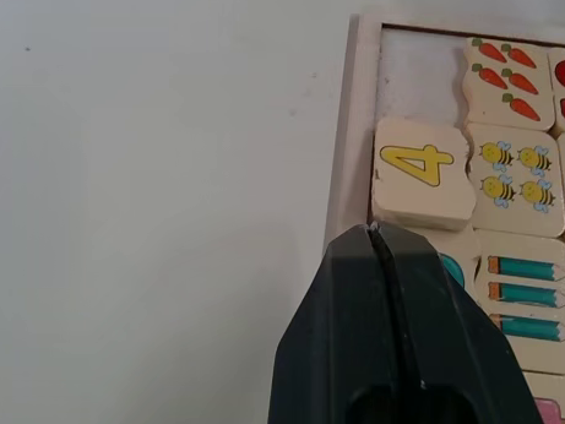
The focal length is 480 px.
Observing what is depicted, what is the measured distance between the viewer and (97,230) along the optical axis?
0.452ft

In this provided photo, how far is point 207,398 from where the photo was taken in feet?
0.39

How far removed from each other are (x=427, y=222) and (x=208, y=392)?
7.0cm

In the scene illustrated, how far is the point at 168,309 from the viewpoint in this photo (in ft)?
0.42

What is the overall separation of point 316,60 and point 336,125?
2.8 centimetres

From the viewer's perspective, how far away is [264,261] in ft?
0.43

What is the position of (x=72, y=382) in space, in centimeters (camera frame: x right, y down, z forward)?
(-5.0, 4.1, 12.2)

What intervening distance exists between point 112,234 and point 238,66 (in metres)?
0.07

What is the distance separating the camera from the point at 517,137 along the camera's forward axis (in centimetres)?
14.1

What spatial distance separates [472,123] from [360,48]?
46mm

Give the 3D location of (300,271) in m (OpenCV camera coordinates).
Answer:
(0.005, 0.016, 0.130)

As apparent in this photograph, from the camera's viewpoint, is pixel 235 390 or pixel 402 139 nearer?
pixel 235 390

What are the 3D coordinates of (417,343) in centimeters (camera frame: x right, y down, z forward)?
(1.8, 1.7, 6.2)

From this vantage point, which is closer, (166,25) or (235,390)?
(235,390)

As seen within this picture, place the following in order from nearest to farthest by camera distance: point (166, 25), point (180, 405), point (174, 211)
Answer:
1. point (180, 405)
2. point (174, 211)
3. point (166, 25)

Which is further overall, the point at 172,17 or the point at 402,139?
the point at 172,17

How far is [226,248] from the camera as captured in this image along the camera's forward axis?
5.28 inches

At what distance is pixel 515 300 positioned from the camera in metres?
0.12

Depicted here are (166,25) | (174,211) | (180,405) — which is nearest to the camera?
(180,405)

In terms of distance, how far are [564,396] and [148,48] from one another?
0.16 metres

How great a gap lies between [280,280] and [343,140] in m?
0.05

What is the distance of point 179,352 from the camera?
0.404ft

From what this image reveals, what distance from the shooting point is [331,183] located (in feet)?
0.46
